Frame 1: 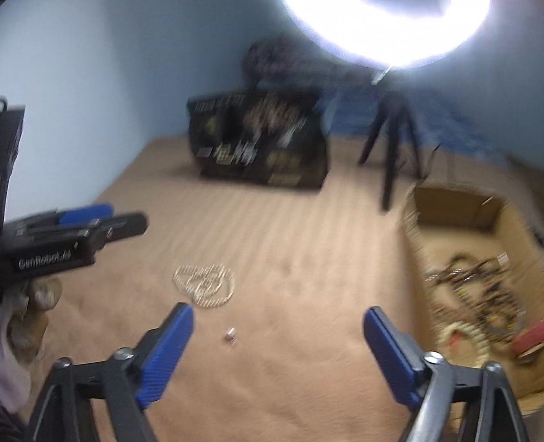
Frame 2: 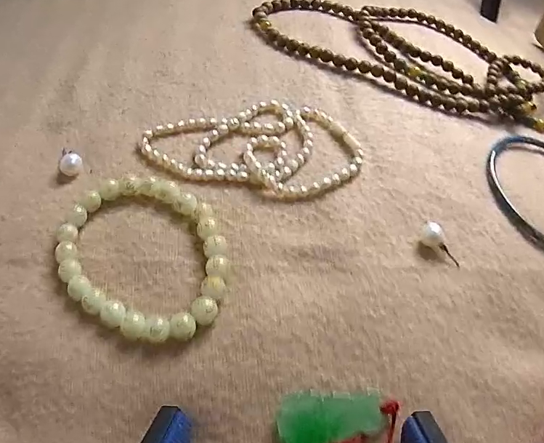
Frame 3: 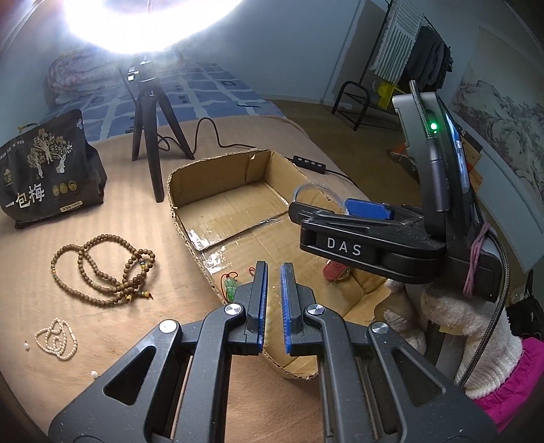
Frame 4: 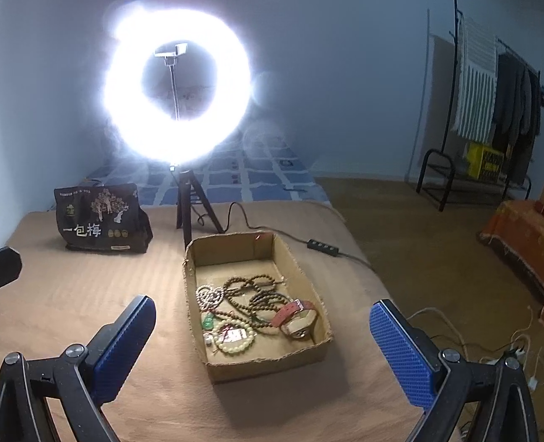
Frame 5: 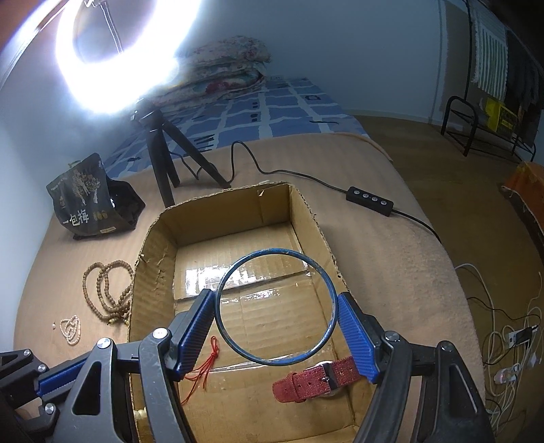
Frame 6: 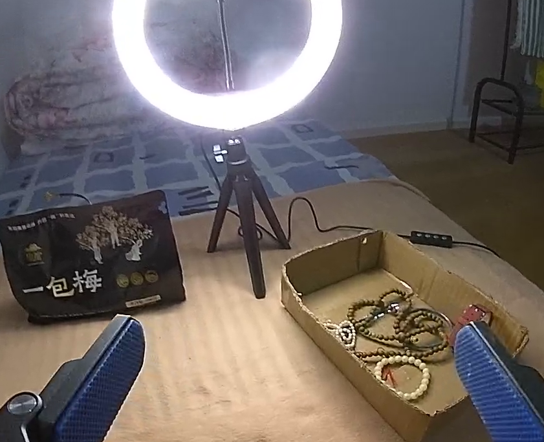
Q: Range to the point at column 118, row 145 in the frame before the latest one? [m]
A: 0.76m.
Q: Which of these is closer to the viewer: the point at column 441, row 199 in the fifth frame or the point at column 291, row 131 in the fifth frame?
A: The point at column 291, row 131 in the fifth frame.
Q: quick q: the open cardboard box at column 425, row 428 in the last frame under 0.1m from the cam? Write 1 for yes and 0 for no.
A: 0
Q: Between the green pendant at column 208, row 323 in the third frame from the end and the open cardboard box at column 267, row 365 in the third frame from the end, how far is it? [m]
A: 0.13m.
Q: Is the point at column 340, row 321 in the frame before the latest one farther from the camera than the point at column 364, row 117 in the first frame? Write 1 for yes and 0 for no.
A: 0
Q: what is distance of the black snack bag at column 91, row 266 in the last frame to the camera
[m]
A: 0.47m.
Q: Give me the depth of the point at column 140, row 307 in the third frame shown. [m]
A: 0.18m.
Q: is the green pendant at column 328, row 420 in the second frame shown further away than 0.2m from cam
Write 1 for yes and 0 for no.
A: 0
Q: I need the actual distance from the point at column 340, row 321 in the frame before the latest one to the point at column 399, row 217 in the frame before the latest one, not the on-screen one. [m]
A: 0.22m.
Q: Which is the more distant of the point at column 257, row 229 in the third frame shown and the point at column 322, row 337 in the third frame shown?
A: The point at column 257, row 229 in the third frame shown.
